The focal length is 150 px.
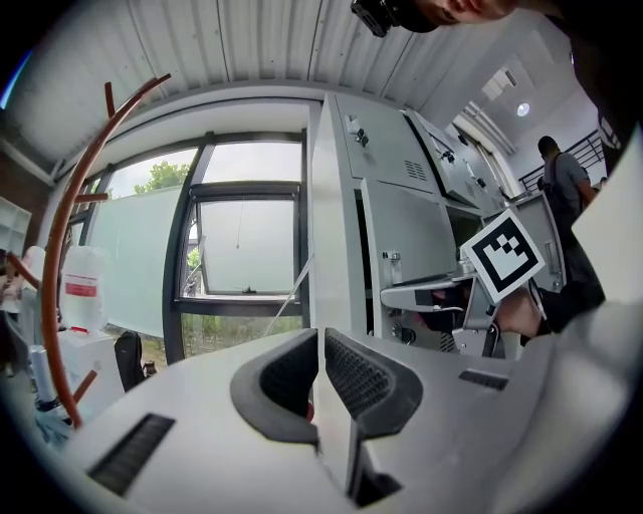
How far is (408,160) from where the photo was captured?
368mm

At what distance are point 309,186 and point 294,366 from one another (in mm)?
1099

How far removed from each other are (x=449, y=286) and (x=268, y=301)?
3.071 feet

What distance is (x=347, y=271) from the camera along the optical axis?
10.54 inches

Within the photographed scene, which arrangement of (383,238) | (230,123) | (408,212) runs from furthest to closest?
(230,123) > (408,212) > (383,238)

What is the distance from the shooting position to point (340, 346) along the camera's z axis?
87mm

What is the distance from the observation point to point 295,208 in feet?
3.487

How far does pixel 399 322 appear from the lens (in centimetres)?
22.8

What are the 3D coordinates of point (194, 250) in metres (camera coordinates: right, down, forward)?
(-0.954, -0.032, 0.953)

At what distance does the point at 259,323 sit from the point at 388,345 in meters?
1.077

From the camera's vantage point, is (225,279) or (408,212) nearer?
(408,212)

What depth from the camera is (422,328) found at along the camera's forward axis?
0.779ft

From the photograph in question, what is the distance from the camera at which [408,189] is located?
0.337 metres

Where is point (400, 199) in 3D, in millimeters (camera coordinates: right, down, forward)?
(177, -124, 307)

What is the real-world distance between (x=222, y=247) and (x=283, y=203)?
1.940ft

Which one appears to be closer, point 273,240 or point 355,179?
point 355,179

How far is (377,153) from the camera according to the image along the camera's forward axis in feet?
1.140

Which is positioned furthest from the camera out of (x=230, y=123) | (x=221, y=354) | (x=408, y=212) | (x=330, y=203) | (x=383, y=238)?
(x=230, y=123)

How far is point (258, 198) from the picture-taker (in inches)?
42.52

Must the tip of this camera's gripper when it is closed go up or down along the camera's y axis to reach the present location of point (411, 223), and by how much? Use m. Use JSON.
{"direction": "up", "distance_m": 0.122}

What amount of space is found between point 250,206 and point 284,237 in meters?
0.372

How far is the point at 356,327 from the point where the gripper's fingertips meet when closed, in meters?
0.161

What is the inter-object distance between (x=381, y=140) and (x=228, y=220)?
3.736 feet

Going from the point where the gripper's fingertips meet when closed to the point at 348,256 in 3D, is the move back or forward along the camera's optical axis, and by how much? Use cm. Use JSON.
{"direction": "forward", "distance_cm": 15.9}

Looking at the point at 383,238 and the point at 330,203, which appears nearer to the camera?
the point at 383,238

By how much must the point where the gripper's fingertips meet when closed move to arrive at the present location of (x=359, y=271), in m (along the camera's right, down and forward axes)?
(0.060, -0.023, 0.156)

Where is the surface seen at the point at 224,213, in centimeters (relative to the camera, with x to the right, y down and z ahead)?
(-75.9, -32.7, 106.0)
